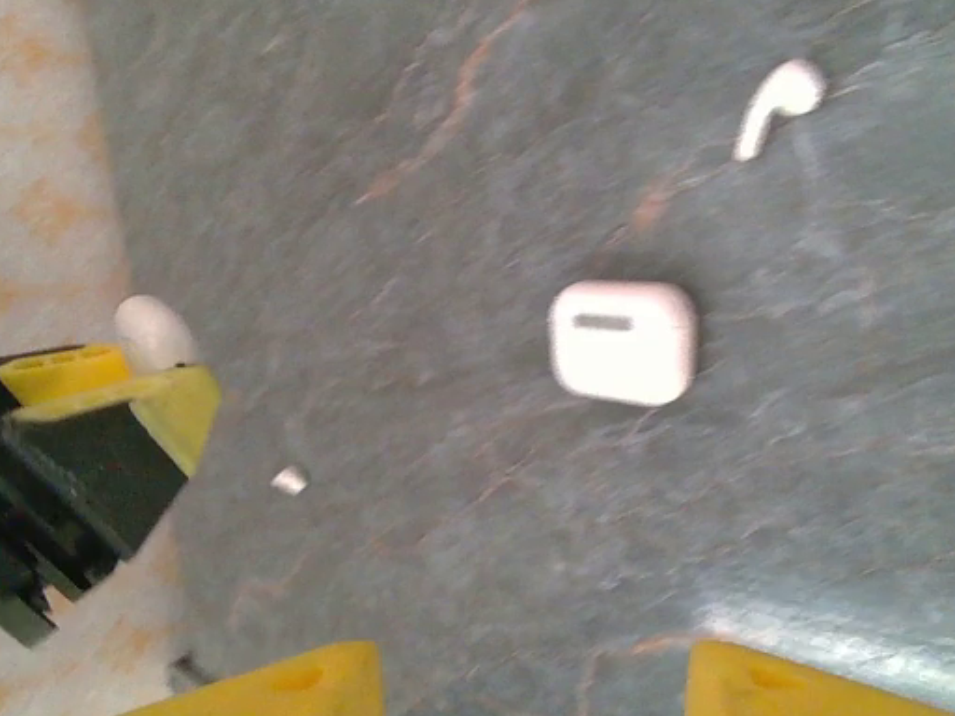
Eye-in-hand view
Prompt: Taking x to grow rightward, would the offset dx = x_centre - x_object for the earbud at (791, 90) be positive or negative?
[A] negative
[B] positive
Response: A

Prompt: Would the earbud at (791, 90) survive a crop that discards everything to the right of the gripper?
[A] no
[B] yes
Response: A

